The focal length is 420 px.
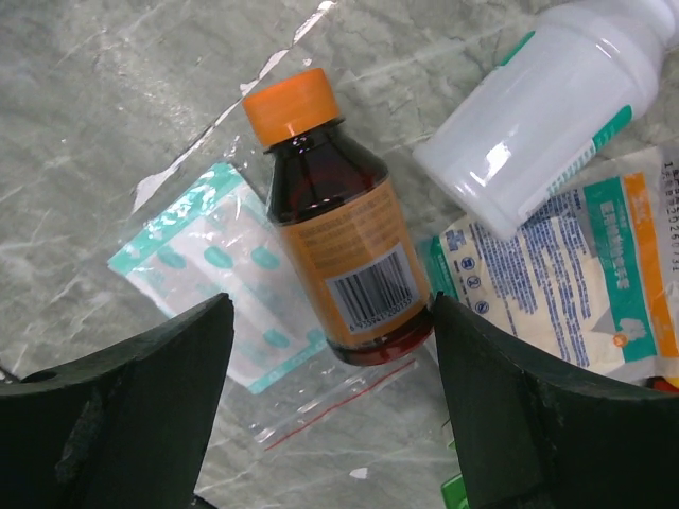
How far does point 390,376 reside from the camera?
0.201m

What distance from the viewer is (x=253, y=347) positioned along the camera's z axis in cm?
18.8

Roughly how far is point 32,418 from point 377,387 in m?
0.165

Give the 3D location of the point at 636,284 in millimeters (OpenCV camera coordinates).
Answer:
(118, 14, 169)

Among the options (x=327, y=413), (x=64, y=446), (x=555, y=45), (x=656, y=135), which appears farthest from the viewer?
(x=327, y=413)

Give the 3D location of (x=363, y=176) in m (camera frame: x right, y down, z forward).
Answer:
(0.005, -0.023, 0.128)

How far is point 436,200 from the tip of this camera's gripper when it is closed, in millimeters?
63

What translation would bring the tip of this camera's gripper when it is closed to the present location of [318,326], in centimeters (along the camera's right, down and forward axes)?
(-0.8, 1.5, 3.8)

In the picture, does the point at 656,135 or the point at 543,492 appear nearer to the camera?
the point at 543,492

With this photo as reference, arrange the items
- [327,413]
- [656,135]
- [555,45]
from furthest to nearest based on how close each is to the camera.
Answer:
[327,413] > [656,135] > [555,45]

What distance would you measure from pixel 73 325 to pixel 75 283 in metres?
0.021

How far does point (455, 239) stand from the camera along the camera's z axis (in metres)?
0.172

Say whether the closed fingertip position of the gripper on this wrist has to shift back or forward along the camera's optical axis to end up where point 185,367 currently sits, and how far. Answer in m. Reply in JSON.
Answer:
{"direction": "back", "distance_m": 0.044}

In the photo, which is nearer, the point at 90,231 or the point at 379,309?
the point at 379,309

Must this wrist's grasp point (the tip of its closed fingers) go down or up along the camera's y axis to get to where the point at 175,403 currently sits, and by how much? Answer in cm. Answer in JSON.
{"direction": "down", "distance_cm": 1.8}

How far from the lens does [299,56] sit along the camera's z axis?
0.498 feet

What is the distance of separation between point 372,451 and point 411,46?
19.2 cm

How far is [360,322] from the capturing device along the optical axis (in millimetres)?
138

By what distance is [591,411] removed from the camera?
0.053 meters

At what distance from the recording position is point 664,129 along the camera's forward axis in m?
0.168

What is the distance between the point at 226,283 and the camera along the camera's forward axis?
17.6 cm

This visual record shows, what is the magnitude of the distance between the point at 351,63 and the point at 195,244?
0.307ft

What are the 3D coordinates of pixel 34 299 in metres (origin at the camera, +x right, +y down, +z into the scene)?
(-0.136, 0.021, 0.180)

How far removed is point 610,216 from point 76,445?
18.2 centimetres

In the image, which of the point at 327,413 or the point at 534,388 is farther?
the point at 327,413

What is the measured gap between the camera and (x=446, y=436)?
21.7cm

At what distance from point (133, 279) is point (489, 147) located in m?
0.148
